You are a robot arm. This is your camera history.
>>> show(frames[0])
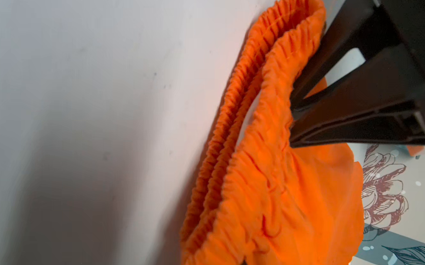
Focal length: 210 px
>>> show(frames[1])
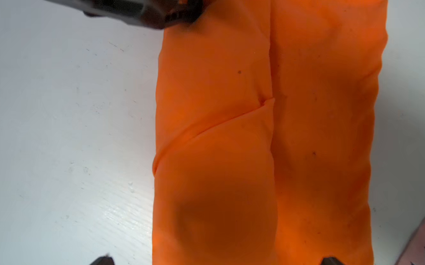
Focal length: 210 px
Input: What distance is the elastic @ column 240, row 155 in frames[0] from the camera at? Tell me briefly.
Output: Around 0.092 m.
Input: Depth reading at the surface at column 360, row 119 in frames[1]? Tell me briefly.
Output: Somewhere near 0.201 m.
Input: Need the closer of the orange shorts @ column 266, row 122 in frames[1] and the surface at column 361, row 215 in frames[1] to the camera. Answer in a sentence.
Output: The orange shorts @ column 266, row 122 in frames[1] is closest.
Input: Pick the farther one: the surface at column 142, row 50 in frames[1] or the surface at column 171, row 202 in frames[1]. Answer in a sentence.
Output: The surface at column 142, row 50 in frames[1] is farther.
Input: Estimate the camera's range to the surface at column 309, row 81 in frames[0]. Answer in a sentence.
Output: I'd say 0.122 m.
